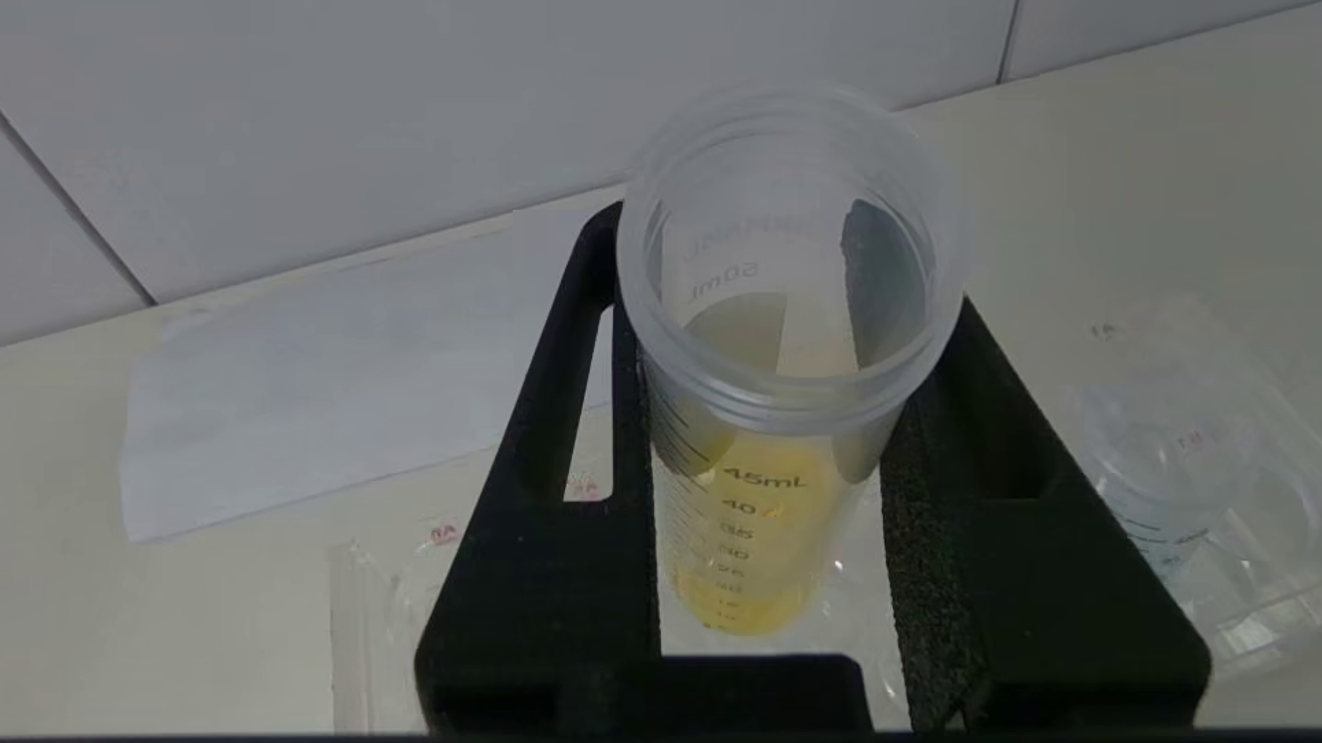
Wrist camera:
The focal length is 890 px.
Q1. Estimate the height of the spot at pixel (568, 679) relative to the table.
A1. 8.3 inches

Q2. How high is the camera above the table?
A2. 10.9 inches

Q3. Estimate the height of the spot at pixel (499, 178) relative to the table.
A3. 0.7 inches

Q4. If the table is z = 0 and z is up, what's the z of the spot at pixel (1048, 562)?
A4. 8.1 inches

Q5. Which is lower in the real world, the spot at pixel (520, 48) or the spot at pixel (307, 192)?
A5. the spot at pixel (307, 192)

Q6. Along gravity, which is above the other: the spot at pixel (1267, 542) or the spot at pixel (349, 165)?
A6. the spot at pixel (349, 165)

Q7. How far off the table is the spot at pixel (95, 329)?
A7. 0.0 inches

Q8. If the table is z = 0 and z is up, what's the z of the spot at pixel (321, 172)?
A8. 1.8 inches

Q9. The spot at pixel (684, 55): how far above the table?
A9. 2.3 inches

